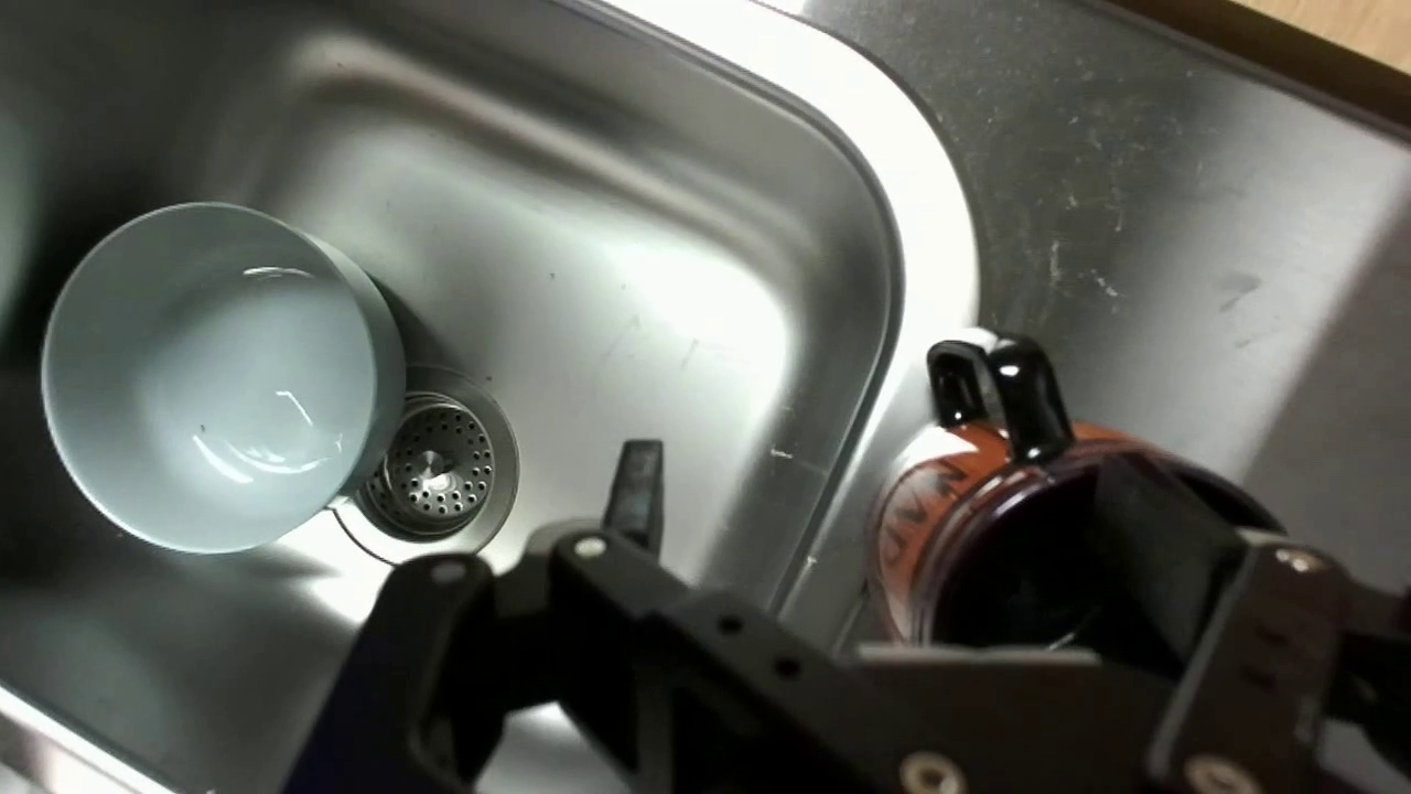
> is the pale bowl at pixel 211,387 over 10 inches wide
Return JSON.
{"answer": false}
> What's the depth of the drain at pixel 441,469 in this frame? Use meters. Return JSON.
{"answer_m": 0.474}
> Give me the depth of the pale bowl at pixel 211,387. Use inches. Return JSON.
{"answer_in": 18.8}
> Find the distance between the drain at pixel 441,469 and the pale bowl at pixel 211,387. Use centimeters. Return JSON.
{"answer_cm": 14.6}
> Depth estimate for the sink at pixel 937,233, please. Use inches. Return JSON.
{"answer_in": 11.1}
